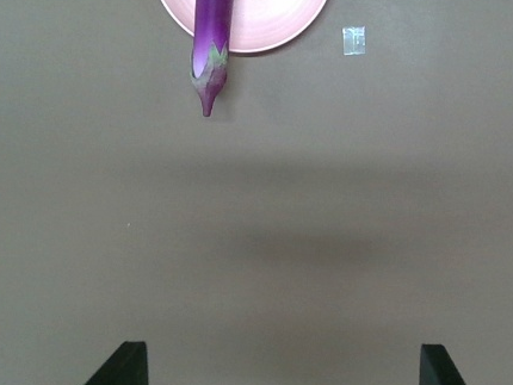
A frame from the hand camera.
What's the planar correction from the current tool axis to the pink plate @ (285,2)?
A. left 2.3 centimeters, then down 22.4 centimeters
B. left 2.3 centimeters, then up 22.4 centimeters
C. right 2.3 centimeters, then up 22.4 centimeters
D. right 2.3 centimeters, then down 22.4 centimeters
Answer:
B
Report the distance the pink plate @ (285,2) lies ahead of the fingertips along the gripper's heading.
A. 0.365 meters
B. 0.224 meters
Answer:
A
